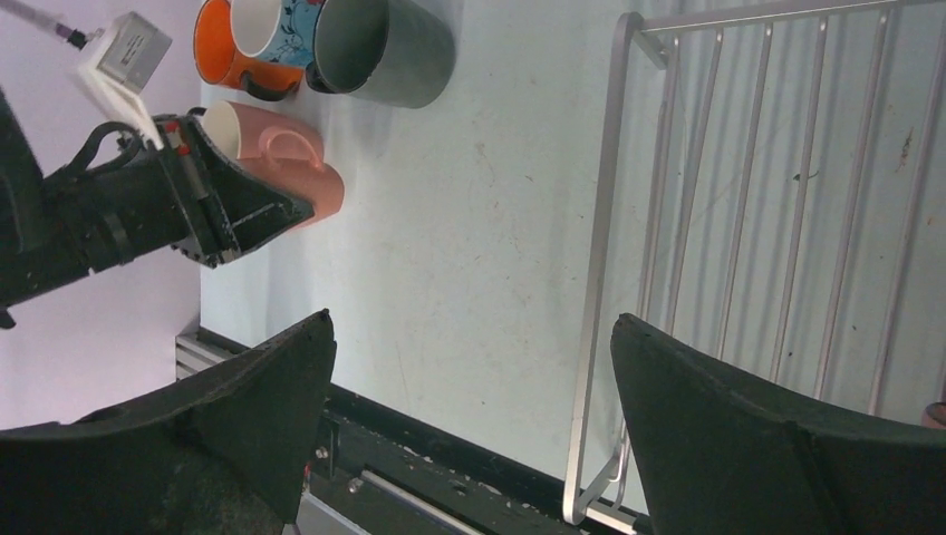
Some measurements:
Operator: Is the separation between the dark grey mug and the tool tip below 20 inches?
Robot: yes
